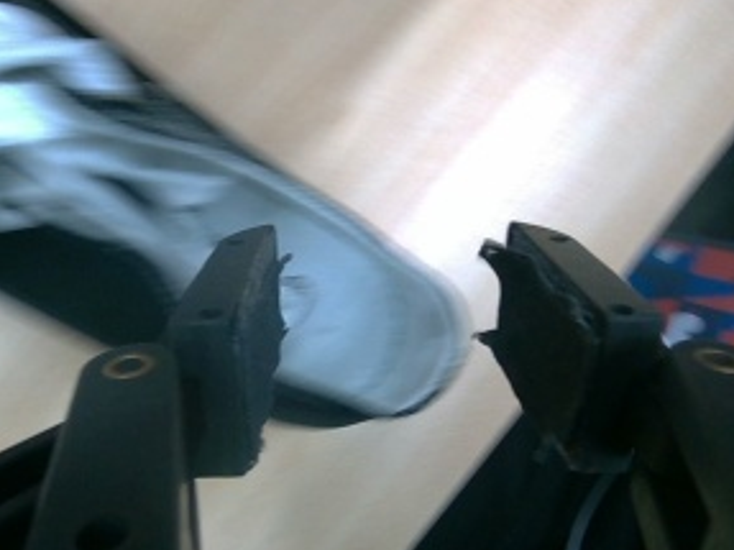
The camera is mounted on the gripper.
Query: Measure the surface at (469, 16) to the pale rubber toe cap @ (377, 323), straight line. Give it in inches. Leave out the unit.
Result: 4.7
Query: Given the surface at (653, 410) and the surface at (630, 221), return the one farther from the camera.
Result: surface at (630, 221)
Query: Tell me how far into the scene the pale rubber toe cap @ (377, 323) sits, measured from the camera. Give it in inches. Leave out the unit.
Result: 7.8
